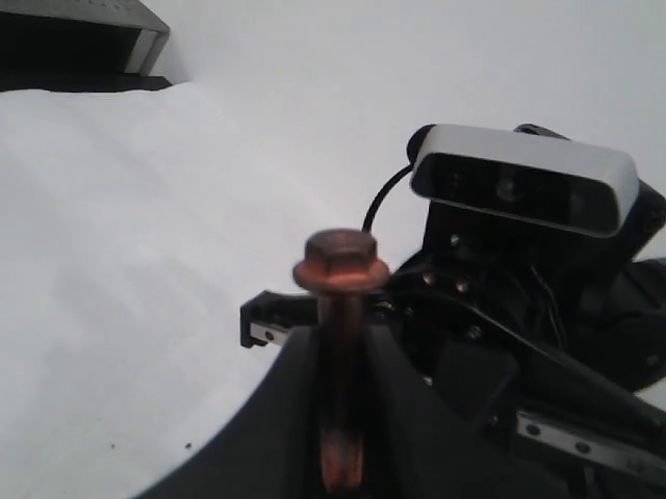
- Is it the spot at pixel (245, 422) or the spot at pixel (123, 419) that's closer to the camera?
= spot at pixel (245, 422)
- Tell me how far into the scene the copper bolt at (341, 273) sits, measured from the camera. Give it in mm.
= 108
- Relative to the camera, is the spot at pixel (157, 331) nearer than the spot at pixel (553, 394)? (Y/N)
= N.
